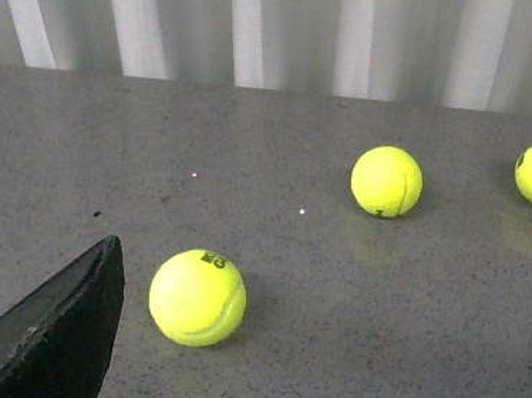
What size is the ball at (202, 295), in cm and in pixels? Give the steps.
Actual size ≈ 6.3 cm
Edges: (155, 319), (240, 277)
Apparent size = √((240 - 155)² + (319 - 277)²) = 95 px
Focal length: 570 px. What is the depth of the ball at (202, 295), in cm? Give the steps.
Depth = focal length · actual size / apparent size = 570 · 6.3 / 95 = 37.8 cm
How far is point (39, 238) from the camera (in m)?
0.49
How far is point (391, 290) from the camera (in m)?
0.46
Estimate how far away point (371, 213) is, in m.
0.54
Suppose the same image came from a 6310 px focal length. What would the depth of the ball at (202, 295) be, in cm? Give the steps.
Depth = focal length · actual size / apparent size = 6310 · 6.3 / 95 = 418.5 cm
